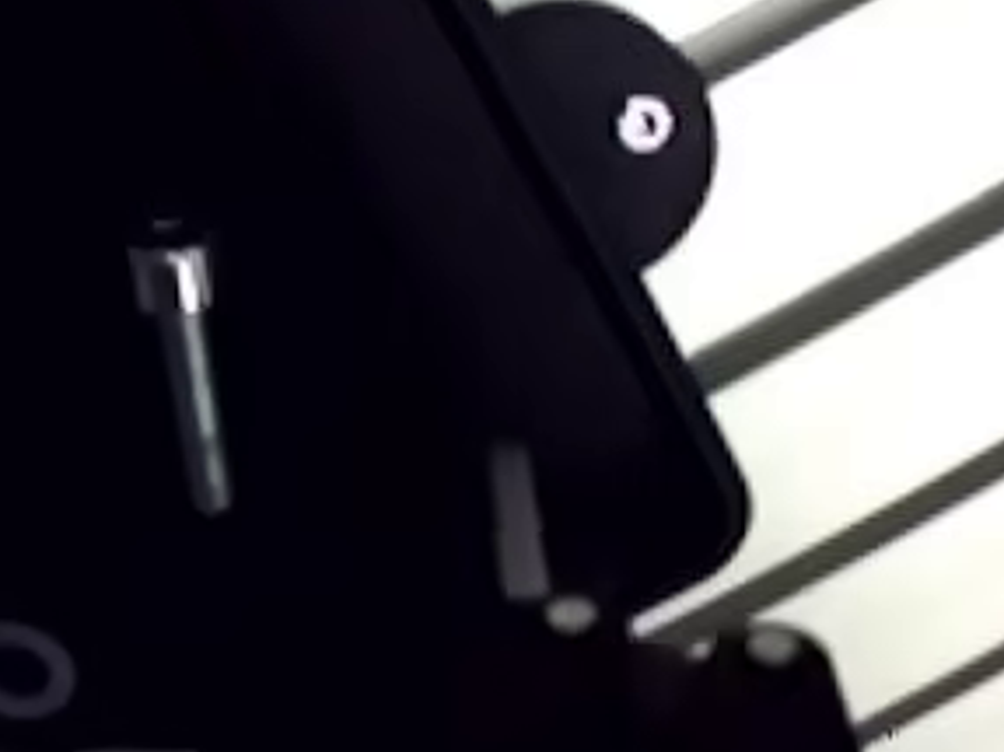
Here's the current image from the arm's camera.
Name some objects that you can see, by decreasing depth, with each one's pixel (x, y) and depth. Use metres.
- silver metal bolt: [173, 285], 0.199 m
- silver metal bolt: [645, 124], 0.198 m

